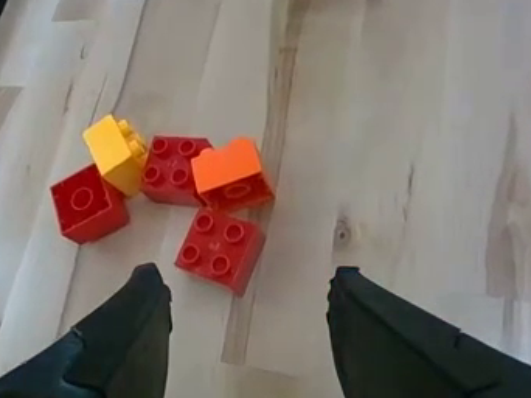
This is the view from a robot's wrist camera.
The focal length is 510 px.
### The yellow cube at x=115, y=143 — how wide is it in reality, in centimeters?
2.7 cm

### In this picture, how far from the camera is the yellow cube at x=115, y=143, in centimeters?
26.3 cm

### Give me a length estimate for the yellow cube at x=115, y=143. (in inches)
1.7 in

